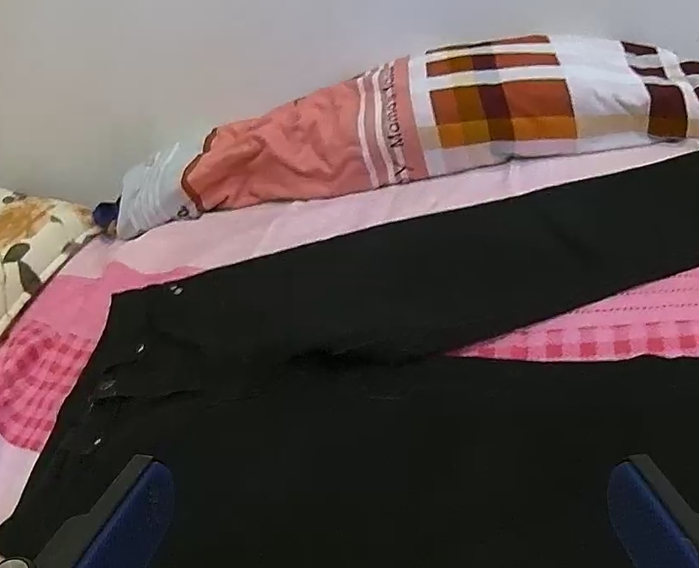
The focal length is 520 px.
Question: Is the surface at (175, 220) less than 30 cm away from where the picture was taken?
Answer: No.

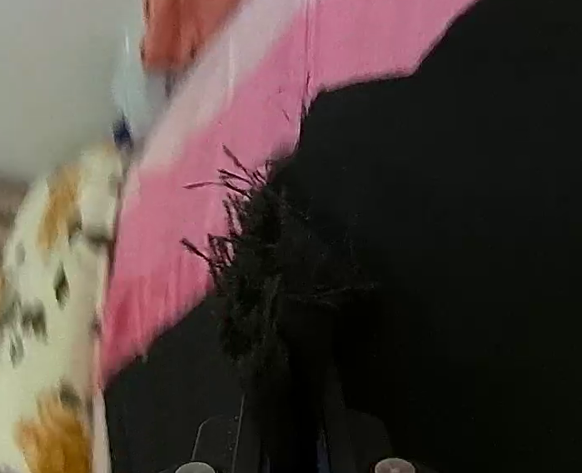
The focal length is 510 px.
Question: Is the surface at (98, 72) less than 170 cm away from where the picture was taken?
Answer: Yes.

